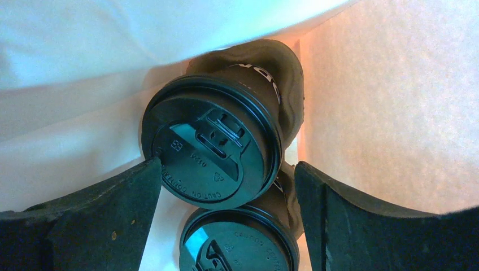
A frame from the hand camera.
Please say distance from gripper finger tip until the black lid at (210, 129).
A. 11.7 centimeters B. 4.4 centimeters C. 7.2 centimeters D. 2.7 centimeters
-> D. 2.7 centimeters
